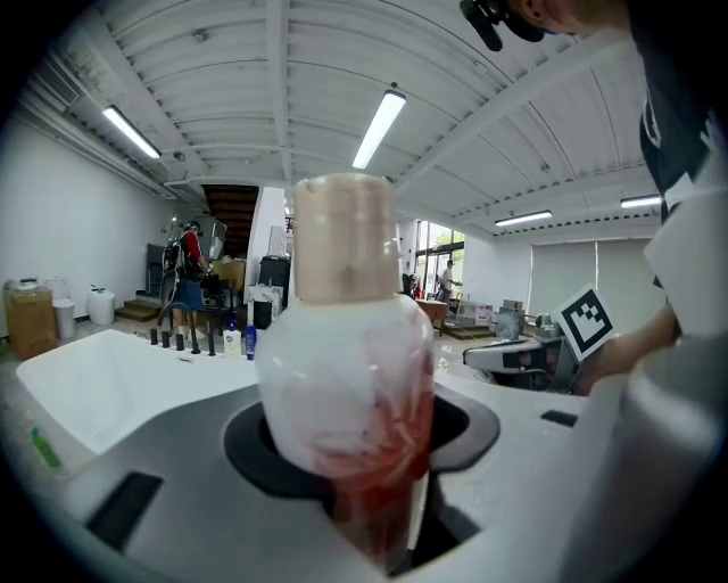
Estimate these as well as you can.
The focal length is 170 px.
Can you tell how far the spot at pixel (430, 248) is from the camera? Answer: 650 centimetres.
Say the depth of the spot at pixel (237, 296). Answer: 276 centimetres.
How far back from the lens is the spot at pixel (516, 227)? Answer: 352 centimetres.
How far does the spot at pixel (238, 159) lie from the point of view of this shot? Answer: 206 centimetres.
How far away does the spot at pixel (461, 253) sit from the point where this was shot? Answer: 565 centimetres.
